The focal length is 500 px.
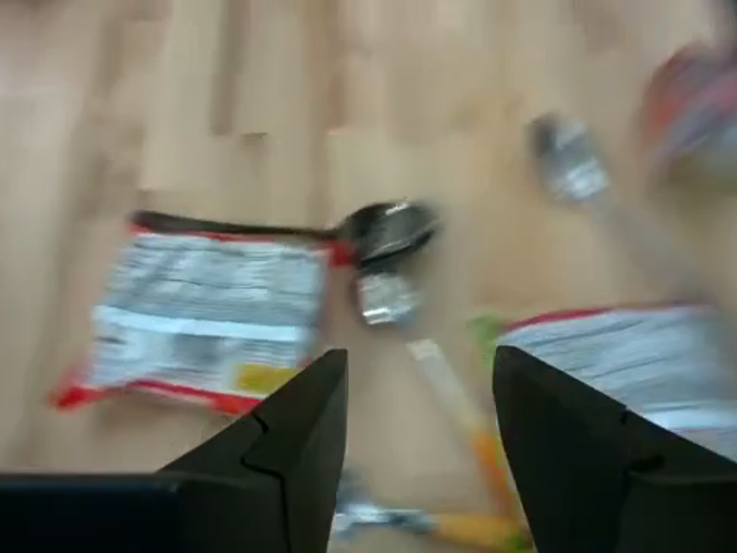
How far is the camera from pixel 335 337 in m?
0.292

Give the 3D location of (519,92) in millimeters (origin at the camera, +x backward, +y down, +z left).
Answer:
(-364, -135, -111)

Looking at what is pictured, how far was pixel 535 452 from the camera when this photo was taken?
84 mm

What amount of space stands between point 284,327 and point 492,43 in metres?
0.281

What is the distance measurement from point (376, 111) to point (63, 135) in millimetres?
231

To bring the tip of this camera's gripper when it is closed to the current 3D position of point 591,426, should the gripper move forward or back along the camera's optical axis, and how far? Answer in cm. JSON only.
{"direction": "back", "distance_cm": 4.1}

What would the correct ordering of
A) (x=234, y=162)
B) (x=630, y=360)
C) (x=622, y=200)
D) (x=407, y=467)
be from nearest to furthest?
(x=630, y=360), (x=407, y=467), (x=622, y=200), (x=234, y=162)

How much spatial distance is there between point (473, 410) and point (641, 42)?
0.318 m

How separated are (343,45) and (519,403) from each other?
36.9 centimetres

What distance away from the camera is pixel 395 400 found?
275mm

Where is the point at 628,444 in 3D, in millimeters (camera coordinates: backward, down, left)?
(-63, 22, -34)

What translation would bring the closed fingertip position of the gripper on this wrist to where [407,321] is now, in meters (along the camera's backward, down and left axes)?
(-0.179, 0.006, -0.011)

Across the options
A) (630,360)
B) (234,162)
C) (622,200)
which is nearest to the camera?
(630,360)

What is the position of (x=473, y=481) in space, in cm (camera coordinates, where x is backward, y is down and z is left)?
(-25.5, 10.6, -5.5)

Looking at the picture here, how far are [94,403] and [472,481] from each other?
214mm

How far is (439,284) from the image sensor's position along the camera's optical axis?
30.3 cm

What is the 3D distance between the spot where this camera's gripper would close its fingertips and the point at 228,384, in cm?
16.6

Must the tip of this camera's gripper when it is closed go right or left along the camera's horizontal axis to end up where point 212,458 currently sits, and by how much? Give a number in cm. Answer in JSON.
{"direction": "left", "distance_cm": 3.1}

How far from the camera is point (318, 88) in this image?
1.232 feet

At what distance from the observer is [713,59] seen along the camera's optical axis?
323mm

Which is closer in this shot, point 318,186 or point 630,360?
point 630,360

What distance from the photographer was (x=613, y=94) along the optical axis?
360 millimetres

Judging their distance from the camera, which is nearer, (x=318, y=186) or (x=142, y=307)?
(x=142, y=307)

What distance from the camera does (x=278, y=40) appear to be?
1.308 feet

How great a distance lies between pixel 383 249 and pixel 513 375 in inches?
7.99

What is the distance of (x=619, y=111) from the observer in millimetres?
352
